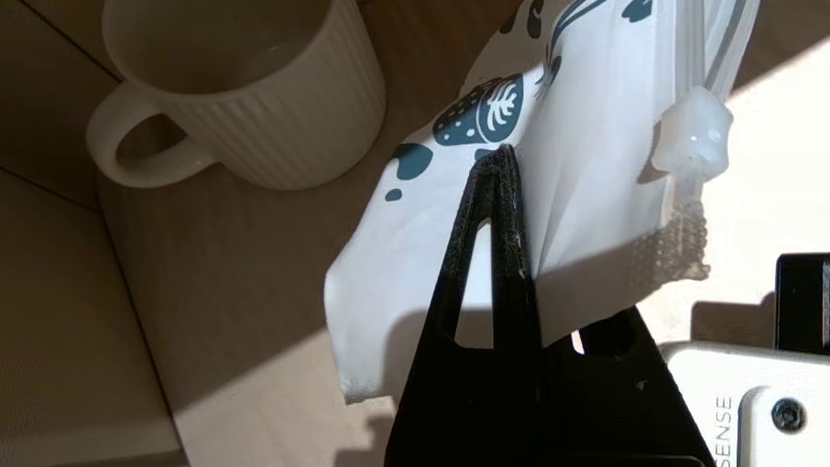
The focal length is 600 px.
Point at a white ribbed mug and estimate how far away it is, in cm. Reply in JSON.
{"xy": [234, 32], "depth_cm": 27.9}
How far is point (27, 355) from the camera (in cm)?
20.0
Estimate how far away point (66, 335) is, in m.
0.224
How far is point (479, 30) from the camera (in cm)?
32.8
